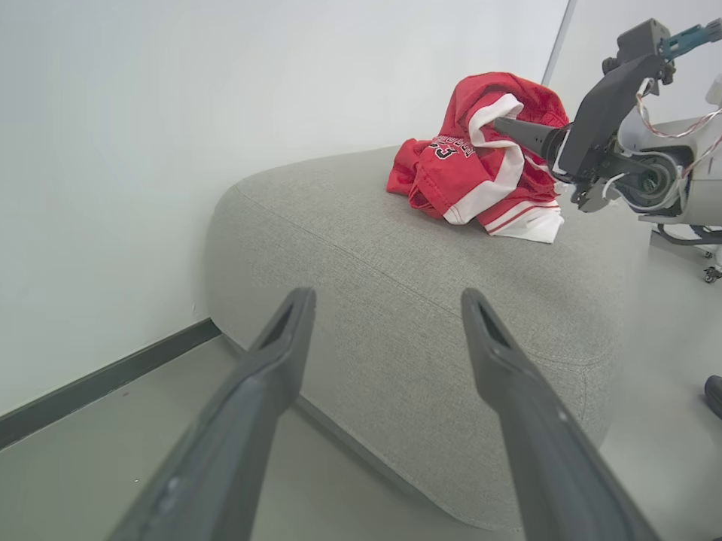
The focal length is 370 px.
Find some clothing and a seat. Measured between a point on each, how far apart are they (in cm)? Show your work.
Clothing: pixel (480, 165), depth ≈ 42.1 cm
Seat: pixel (391, 247), depth ≈ 40.9 cm
Difference across the image ≈ 14.2 cm
Depth difference = 42.1 - 40.9 = 1.2 cm
Straight-line distance = √(difference across the image² + depth difference²) = √(14.2² + 1.2²) = 14.3 cm
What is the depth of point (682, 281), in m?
1.29
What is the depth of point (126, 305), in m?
0.55
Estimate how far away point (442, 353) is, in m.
0.36
